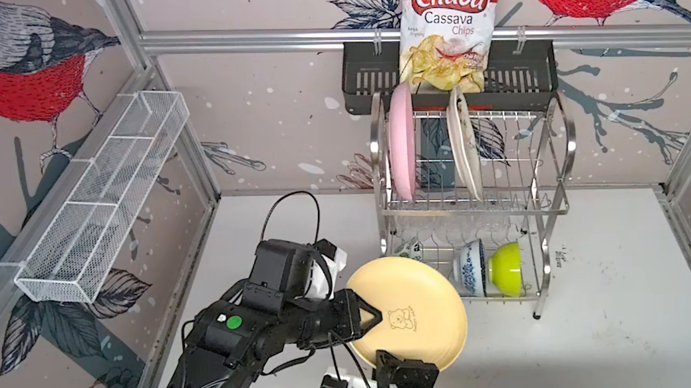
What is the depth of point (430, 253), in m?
1.045
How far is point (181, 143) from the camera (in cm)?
113.3
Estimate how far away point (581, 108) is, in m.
1.113
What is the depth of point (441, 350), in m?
0.724
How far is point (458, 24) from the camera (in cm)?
85.6
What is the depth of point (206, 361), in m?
0.479
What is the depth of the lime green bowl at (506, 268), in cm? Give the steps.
Real size: about 10.2 cm
Opposite edges: (506, 243), (506, 294)
Size in the image = 294 - 243 = 51 px
Focal length: about 480 px
Depth = focal length * real size / size in the image = 480 * 10.2 / 51 = 96.0 cm
